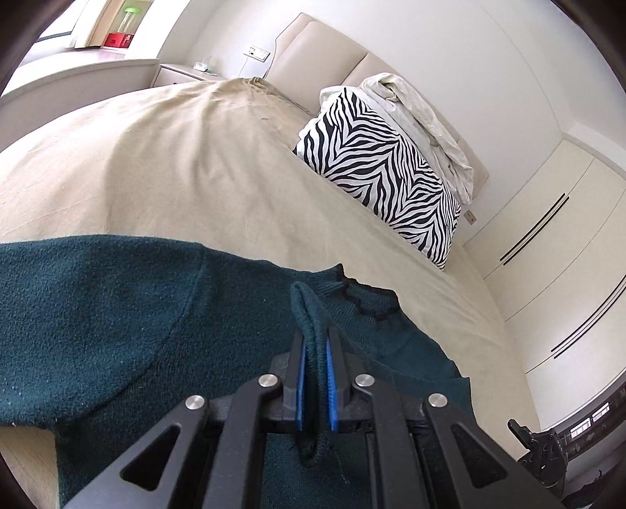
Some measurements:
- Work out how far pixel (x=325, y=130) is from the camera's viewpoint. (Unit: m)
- 0.52 m
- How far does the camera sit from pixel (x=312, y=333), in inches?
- 5 in
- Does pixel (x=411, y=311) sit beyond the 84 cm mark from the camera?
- no
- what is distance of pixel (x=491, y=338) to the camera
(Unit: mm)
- 569 mm
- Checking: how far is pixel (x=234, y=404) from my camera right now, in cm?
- 6 cm
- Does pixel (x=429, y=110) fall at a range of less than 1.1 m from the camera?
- yes
